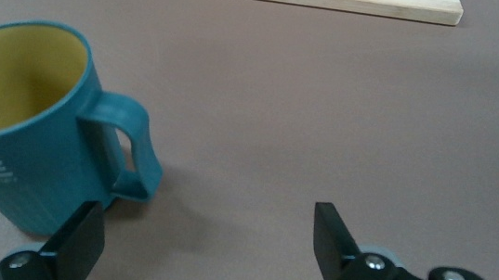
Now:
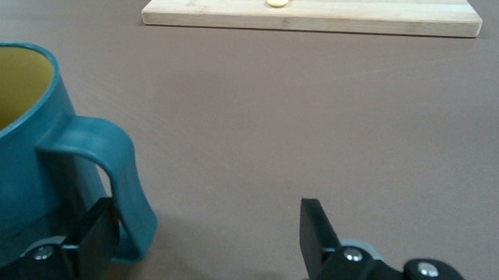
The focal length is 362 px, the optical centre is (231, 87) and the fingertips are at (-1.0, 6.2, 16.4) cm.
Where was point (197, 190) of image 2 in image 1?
[195, 146]
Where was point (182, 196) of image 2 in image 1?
[182, 150]
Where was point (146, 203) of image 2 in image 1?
[154, 156]
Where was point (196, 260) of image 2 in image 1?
[192, 202]
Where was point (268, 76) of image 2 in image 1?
[263, 48]
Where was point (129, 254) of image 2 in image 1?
[139, 195]
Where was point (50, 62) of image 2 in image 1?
[84, 45]
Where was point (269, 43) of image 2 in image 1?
[268, 15]
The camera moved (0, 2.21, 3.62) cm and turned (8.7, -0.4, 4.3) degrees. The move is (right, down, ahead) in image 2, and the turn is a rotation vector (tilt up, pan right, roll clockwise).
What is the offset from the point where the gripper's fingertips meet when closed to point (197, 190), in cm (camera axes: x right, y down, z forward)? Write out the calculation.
In image 1: (195, 146)
Lens distortion: small
With the camera's turn undone = (195, 146) rotated by (-8.7, 0.4, -4.3) degrees = (203, 207)
Shift in y = 207 - 190 = 17 px
Pixels from centre = 207 - 87 = 120 px
Depth = (focal length × move down - pixels from centre × move ahead) / shift = (362 × 2.21 - 120 × 3.62) / 17 = (800.02 - 434.4) / 17 = 365.62 / 17 = 21.5 cm
Right of the camera = (x - centre x) × depth / focal length = (197 - 231) × 21.5 / 362 = -2.0 cm
Down from the camera = (y - centre y) × depth / focal length = (190 - 87) × 21.5 / 362 = 6.1 cm
Offset = (right, down, depth) - fingertips = (-2.0, 6.1, 21.5) - (-1.0, 6.2, 16.4) = (-1.0, -0.1, 5.1) cm
Is that point where the fingertips would close? no
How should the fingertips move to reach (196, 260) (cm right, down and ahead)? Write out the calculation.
In image 1: (192, 202)
Lens distortion: small
With the camera's turn undone = (192, 202) rotated by (-8.7, 0.4, -4.3) degrees = (204, 269)
Shift in y = 269 - 260 = 9 px, too small to triangulate
Depth by eye ≈ 17.4 cm
Right of the camera = (x - centre x) × depth / focal length = (196 - 231) × 17.4 / 362 = -1.7 cm
Down from the camera = (y - centre y) × depth / focal length = (260 - 87) × 17.4 / 362 = 8.3 cm
Offset = (right, down, depth) - fingertips = (-1.7, 8.3, 17.4) - (-1.0, 6.2, 16.4) = (-0.7, 2.1, 1.0) cm
Is that point where the fingertips would close? no
